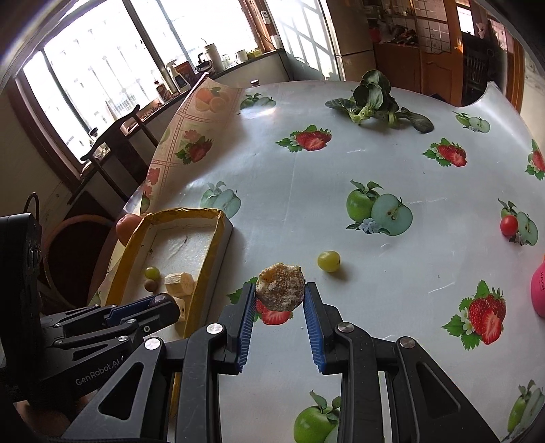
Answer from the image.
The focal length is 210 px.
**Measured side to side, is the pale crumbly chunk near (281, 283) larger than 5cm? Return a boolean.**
false

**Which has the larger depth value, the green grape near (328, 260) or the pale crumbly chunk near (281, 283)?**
The farther one is the green grape.

